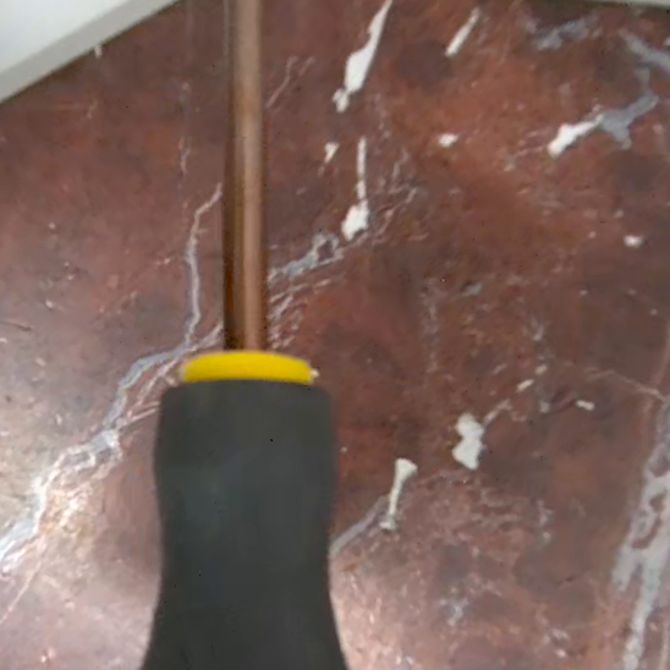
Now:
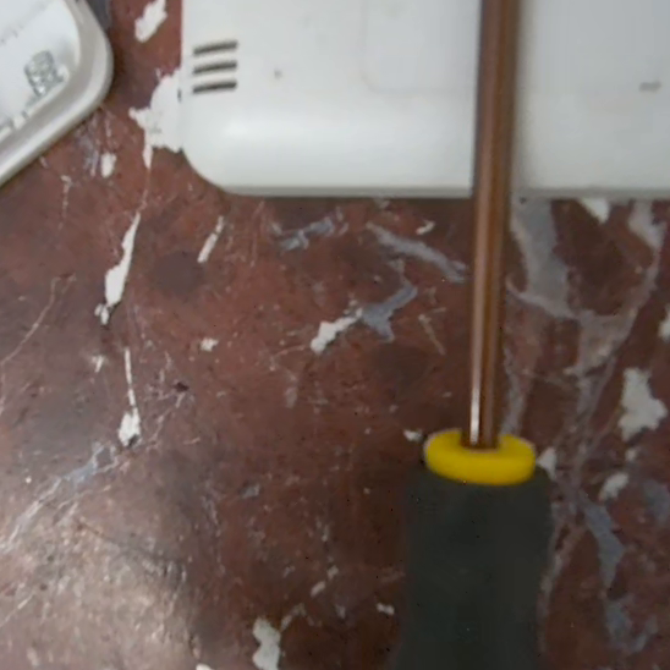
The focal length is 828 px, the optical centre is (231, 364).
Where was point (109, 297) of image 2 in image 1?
[349, 83]
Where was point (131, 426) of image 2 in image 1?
[357, 219]
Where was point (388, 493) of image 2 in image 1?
[602, 295]
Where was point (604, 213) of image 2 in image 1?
out of view
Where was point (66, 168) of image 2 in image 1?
out of view
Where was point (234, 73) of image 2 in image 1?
out of view
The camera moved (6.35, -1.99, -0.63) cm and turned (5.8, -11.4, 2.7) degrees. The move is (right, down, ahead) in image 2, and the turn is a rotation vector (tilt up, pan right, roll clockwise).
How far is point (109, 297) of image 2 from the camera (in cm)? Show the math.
Match in image 1: (349, 83)
Lens distortion: small, but non-square pixels can throw off triangulation
Depth ≈ 13.6 cm
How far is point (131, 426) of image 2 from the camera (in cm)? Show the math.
Match in image 1: (357, 219)
Lens distortion: small, but non-square pixels can throw off triangulation
Depth ≈ 13.7 cm
